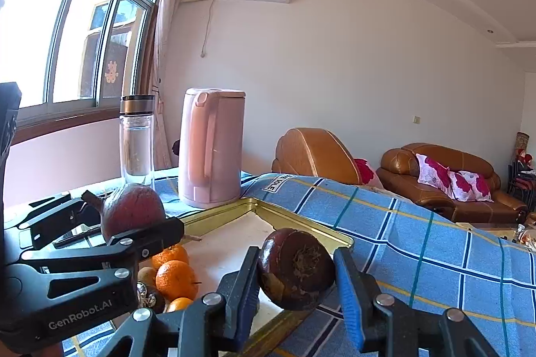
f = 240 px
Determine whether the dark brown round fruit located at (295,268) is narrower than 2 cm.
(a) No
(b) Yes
a
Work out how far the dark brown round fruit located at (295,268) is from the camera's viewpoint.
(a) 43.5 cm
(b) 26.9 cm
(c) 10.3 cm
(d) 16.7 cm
c
